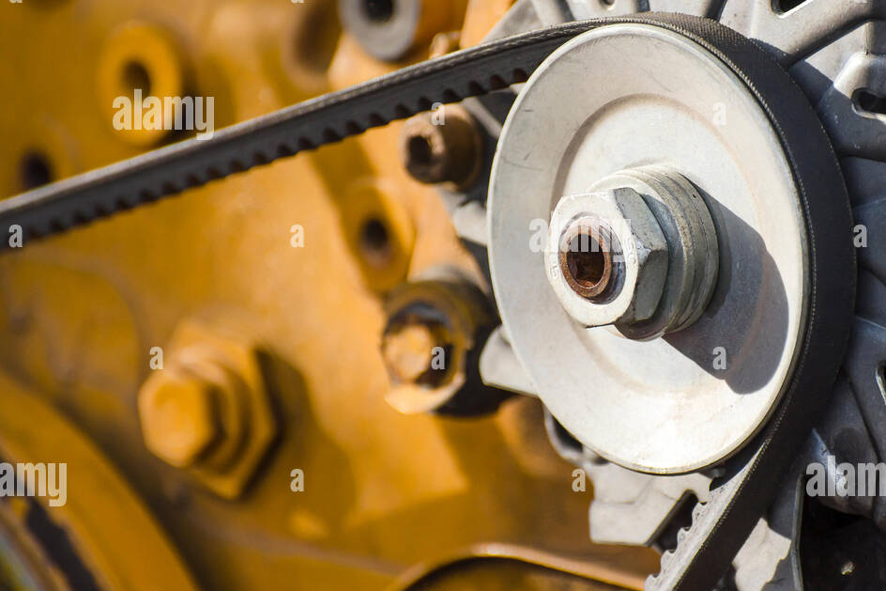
> between the spot at pixel <411, 556> and the hex nut at pixel <625, 256> which is further from camera
A: the hex nut at pixel <625, 256> B: the spot at pixel <411, 556>
B: the spot at pixel <411, 556>
> between the rusty bolt end at pixel <442, 147> and the metal pulley wheel at pixel <661, 239> which is further from camera
A: the rusty bolt end B: the metal pulley wheel
A: the rusty bolt end
> how far between the hex nut at pixel <625, 256> and the rusty bolt end at pixel <442, 147>
A: 5.5 cm B: 8.9 cm
B: 8.9 cm
> Quick one: depth of the spot at pixel <606, 308>?
A: 18.6 cm B: 40.0 cm C: 27.3 cm D: 58.7 cm
B: 40.0 cm
